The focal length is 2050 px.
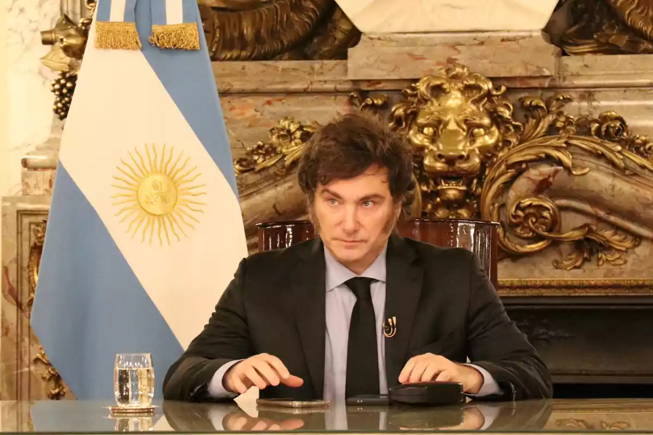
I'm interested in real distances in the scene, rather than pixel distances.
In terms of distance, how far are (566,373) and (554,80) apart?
116 cm

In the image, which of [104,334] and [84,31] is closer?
[104,334]

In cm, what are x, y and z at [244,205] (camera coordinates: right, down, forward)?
(-33, -5, 821)

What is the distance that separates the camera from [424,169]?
7.94 m

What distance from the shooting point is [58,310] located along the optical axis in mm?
6496

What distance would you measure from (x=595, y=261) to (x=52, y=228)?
7.91 ft

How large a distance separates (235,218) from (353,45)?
6.62 ft

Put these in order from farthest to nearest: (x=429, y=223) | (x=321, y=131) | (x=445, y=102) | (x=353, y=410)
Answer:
1. (x=445, y=102)
2. (x=429, y=223)
3. (x=321, y=131)
4. (x=353, y=410)

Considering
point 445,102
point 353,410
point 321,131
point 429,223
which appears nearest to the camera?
point 353,410

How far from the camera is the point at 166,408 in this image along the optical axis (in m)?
3.72

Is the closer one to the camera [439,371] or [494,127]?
[439,371]

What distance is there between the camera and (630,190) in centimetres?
777

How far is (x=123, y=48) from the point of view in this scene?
6.65 meters

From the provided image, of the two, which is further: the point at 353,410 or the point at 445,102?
the point at 445,102

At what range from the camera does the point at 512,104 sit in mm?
8047

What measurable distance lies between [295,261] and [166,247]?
186 cm

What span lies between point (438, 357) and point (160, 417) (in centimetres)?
74

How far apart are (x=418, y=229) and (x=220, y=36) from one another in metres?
2.84

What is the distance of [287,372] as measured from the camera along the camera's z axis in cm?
382

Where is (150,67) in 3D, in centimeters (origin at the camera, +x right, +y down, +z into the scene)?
(-57, -49, 670)

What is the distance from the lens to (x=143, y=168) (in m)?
6.60

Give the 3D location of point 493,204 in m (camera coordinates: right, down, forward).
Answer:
(0.65, -0.05, 7.94)

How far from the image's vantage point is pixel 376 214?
15.0 ft
